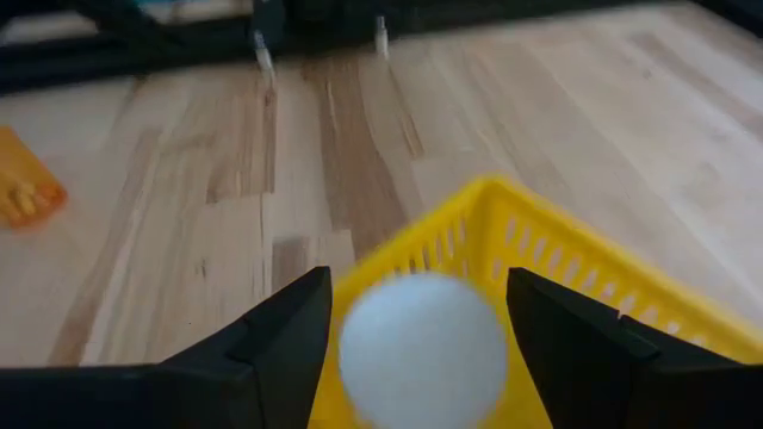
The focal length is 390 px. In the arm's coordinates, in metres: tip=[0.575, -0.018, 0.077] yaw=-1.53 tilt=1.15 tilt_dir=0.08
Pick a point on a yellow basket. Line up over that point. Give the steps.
Yellow basket: pixel (496, 230)
Where the gripper would land: (426, 286)
Error right in the picture ≈ 0.032 m
Error up in the picture ≈ 0.046 m
Picture right, in the arm's axes = (cos(yaw), sin(yaw)) = (cos(-1.53), sin(-1.53)) = (0.041, -0.999)
Picture up, in the arm's axes = (-sin(yaw), cos(yaw)) = (0.999, 0.041)
Move = error right × picture right + error up × picture up = 0.032 × (0.041, -0.999) + 0.046 × (0.999, 0.041) = (0.047, -0.030) m
New position = tip + move = (0.575, -0.018) + (0.047, -0.030) = (0.622, -0.048) m
Length of the move = √(0.047² + (-0.030)²) = 0.056 m
Already lined up (within 0.02 m)? 0.056 ≥ 0.02, so no
